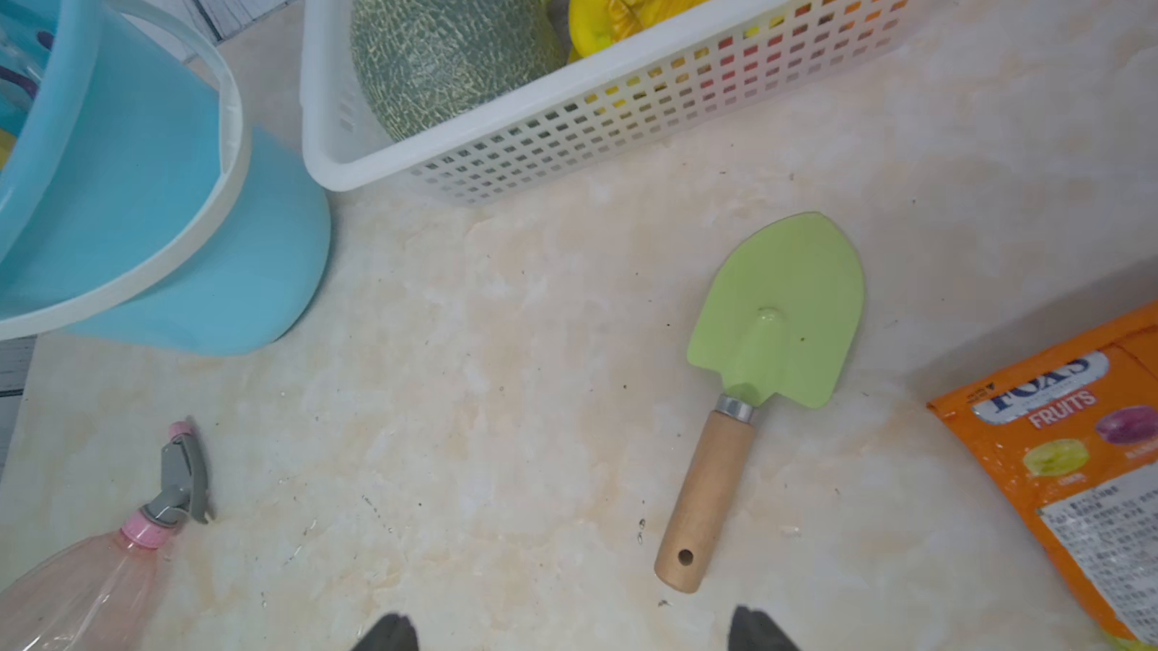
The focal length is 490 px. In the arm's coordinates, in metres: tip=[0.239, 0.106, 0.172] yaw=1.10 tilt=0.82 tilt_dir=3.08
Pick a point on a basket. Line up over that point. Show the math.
Basket: pixel (797, 26)
Spot straight below the gripper: (698, 544)
Error right in the image ≈ 0.063 m
Error up in the image ≈ 0.204 m
Image right, in the arm's axes = (cos(yaw), sin(yaw)) = (cos(1.10), sin(1.10)) = (0.454, 0.891)
Image up, in the arm's axes = (-sin(yaw), cos(yaw)) = (-0.891, 0.454)
Move = error right × image right + error up × image up = 0.063 × (0.454, 0.891) + 0.204 × (-0.891, 0.454) = (-0.153, 0.149) m
Target = tip + move = (0.239, 0.106) + (-0.153, 0.149) = (0.086, 0.255) m
Length of the move = √((-0.153)² + 0.149²) = 0.214 m
Lined up before the move (within 0.02 m)? 0.214 ≥ 0.02, so no
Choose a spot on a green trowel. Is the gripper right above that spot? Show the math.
Green trowel: pixel (783, 306)
Spot straight below the gripper: (698, 544)
Error right in the image ≈ 0.046 m
Error up in the image ≈ 0.103 m
Image right, in the arm's axes = (cos(yaw), sin(yaw)) = (cos(1.10), sin(1.10)) = (0.454, 0.891)
Image up, in the arm's axes = (-sin(yaw), cos(yaw)) = (-0.891, 0.454)
Move = error right × image right + error up × image up = 0.046 × (0.454, 0.891) + 0.103 × (-0.891, 0.454) = (-0.071, 0.088) m
Target = tip + move = (0.239, 0.106) + (-0.071, 0.088) = (0.168, 0.194) m
Length of the move = √((-0.071)² + 0.088²) = 0.113 m
Lined up (within 0.02 m)? 0.113 ≥ 0.02, so no
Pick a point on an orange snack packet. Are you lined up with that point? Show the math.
Orange snack packet: pixel (1120, 435)
Spot straight below the gripper: (698, 544)
Error right in the image ≈ 0.150 m
Error up in the image ≈ 0.041 m
Image right, in the arm's axes = (cos(yaw), sin(yaw)) = (cos(1.10), sin(1.10)) = (0.454, 0.891)
Image up, in the arm's axes = (-sin(yaw), cos(yaw)) = (-0.891, 0.454)
Move = error right × image right + error up × image up = 0.150 × (0.454, 0.891) + 0.041 × (-0.891, 0.454) = (0.032, 0.152) m
Target = tip + move = (0.239, 0.106) + (0.032, 0.152) = (0.271, 0.258) m
Length of the move = √(0.032² + 0.152²) = 0.155 m
Lined up (within 0.02 m)? 0.155 ≥ 0.02, so no
